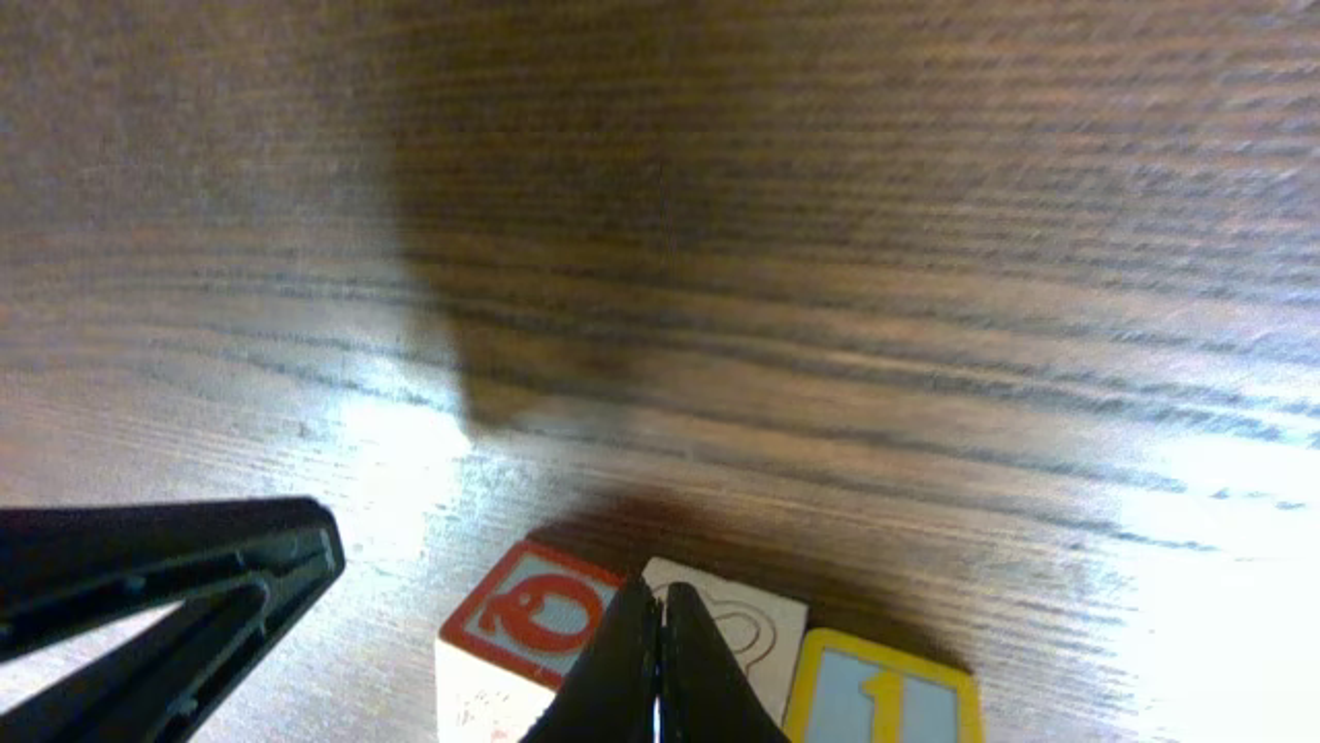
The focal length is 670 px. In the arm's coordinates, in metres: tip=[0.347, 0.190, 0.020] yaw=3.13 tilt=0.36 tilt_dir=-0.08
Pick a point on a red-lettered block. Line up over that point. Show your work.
Red-lettered block: pixel (520, 628)
Spot straight below the gripper: (713, 502)
Gap right in the image ≈ -0.030 m
Gap up in the image ≈ -0.022 m
Image right, in the arm's axes = (cos(yaw), sin(yaw)) = (cos(3.13), sin(3.13)) = (-1.000, 0.012)
Image up, in the arm's axes = (-sin(yaw), cos(yaw)) = (-0.012, -1.000)
Move = gap right · image right + gap up · image up = -0.030 · (-1.000, 0.012) + (-0.022) · (-0.012, -1.000) = (0.030, 0.022) m
Target = tip + move = (0.347, 0.190) + (0.030, 0.022) = (0.377, 0.212) m
Distance to move = √(0.030² + 0.022²) = 0.037 m
Lined up before moving (within 0.02 m)? 0.037 ≥ 0.02, so no
